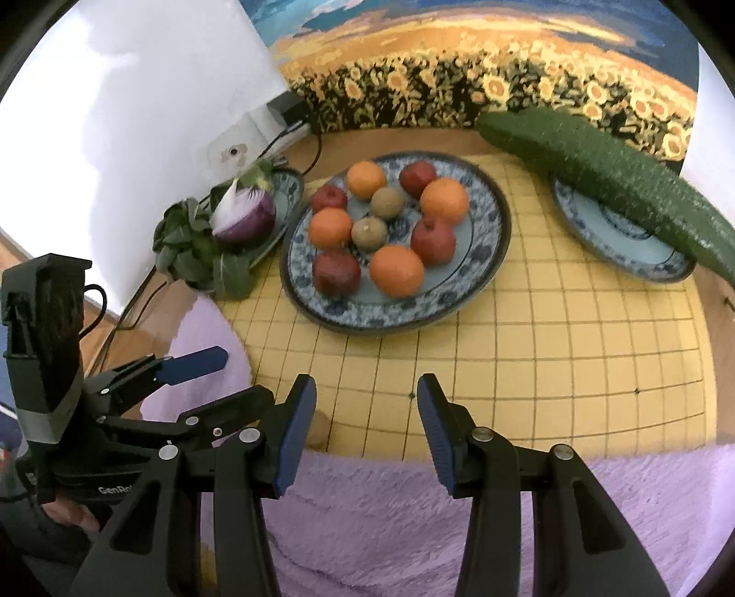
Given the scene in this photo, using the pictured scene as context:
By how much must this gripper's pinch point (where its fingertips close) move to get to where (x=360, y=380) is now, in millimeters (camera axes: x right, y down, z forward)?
(-6, 9, 43)

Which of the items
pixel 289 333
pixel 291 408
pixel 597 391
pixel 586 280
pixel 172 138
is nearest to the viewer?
pixel 291 408

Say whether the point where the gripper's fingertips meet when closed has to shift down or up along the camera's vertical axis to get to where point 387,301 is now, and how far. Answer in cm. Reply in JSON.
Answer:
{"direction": "up", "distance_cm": 4.1}

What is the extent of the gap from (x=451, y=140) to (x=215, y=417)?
32.4 centimetres

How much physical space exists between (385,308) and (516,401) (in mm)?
99

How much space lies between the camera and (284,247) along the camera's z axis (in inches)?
8.79

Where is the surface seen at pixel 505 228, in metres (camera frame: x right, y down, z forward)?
(0.089, -0.051, 0.163)

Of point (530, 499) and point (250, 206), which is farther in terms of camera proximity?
point (250, 206)

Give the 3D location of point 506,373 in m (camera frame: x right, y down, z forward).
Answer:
(0.078, 0.037, 0.142)

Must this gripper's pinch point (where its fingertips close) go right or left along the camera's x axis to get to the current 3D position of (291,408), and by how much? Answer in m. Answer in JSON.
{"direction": "left", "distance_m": 0.028}

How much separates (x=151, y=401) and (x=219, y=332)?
5.23 inches

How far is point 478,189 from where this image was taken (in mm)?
193

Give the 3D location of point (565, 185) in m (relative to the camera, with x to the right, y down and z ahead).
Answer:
(0.158, -0.098, 0.170)

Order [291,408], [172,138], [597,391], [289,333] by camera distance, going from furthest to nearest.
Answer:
1. [172,138]
2. [289,333]
3. [597,391]
4. [291,408]

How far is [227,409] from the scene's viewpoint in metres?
0.124

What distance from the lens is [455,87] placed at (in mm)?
218

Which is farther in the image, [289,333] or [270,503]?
[289,333]

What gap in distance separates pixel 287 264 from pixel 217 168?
0.896ft

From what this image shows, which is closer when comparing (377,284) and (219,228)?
(377,284)

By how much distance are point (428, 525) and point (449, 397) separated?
7.3 cm

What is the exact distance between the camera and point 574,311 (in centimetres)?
14.1

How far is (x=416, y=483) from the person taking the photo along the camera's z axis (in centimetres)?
12.4

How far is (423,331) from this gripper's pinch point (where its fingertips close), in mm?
59

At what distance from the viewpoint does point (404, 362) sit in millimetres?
168

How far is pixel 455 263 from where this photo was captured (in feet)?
0.586

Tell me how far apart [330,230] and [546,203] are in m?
0.172

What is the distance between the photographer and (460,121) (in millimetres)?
256
